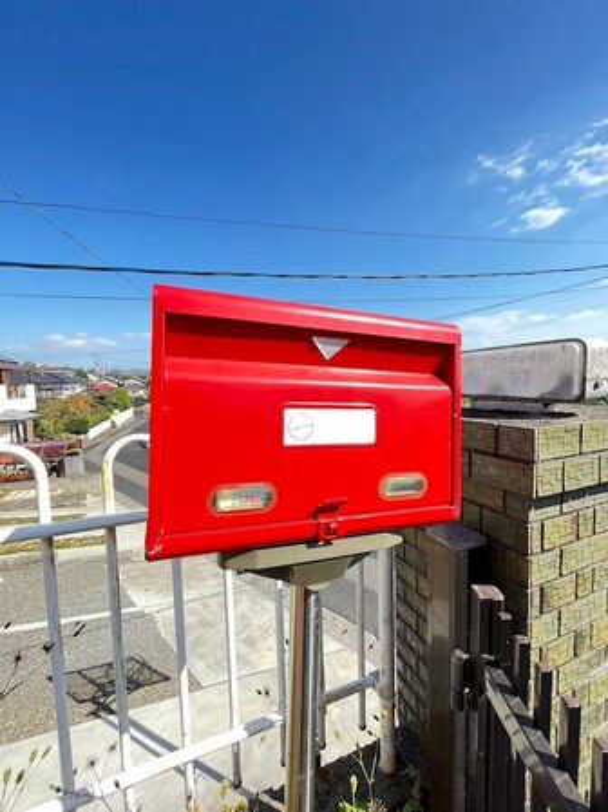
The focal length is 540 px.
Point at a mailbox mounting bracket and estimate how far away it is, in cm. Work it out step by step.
Location: (308, 559)
Edges: (223, 568), (402, 539)
Size in the image = √((402 − 223)² + (568 − 539)²) = 181 px
True size ≈ 24.1 cm
Distance = focal length × true size ÷ size in the image = 540 × 24.1 ÷ 181 = 71.9 cm
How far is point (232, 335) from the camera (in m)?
0.65
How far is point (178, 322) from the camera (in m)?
0.62
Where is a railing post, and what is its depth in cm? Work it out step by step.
Location: (183, 677)
Edges: (176, 559), (190, 811)
Size in the image = √((190 − 176)² + (811 − 559)²) = 252 px
True size ≈ 48.2 cm
Distance = focal length × true size ÷ size in the image = 540 × 48.2 ÷ 252 = 103.3 cm
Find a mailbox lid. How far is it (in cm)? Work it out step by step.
Location: (263, 407)
Edges: (154, 425), (455, 418)
Size in the image = √((455 − 154)² + (425 − 418)²) = 301 px
True size ≈ 36.8 cm
Distance = focal length × true size ÷ size in the image = 540 × 36.8 ÷ 301 = 66.0 cm
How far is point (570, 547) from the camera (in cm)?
96.4
